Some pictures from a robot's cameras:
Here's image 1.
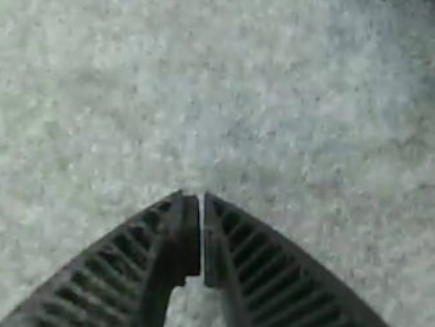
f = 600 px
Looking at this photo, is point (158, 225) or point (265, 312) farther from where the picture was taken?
Point (158, 225).
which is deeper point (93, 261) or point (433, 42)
Point (433, 42).
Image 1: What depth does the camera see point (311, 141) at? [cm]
14.0 centimeters.
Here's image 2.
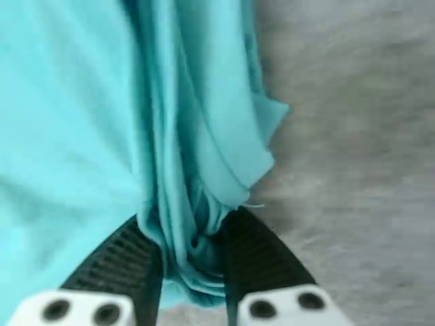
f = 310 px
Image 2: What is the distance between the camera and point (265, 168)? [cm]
11.9 centimeters.
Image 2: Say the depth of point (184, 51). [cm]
10.3 centimeters.
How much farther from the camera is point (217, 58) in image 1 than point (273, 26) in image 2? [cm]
4.2 centimeters.
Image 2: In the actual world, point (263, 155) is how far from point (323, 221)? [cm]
4.7 centimeters.
